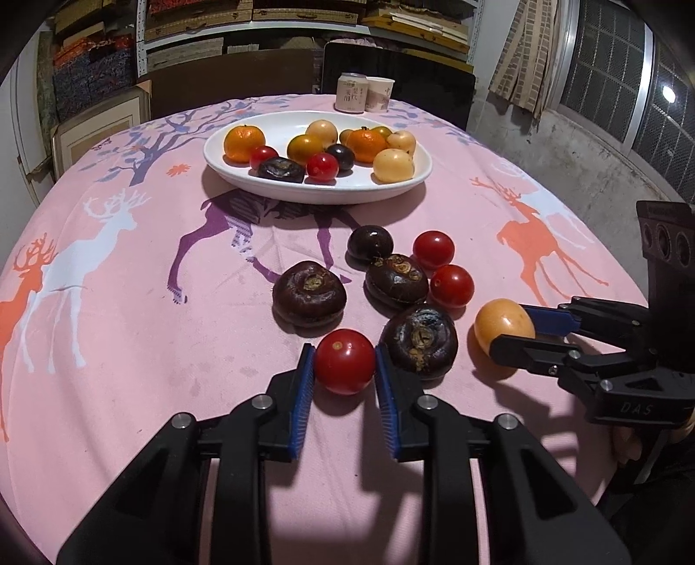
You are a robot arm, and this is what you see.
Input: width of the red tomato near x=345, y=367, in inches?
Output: 1.0 inches
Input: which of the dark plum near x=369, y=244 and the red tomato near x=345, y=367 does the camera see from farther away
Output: the dark plum
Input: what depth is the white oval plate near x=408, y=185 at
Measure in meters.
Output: 0.212 meters
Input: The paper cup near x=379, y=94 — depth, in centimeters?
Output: 47.7 centimeters
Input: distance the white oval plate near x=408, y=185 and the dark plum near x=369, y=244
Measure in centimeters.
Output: 7.7 centimeters
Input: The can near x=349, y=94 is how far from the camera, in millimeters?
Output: 452 millimeters
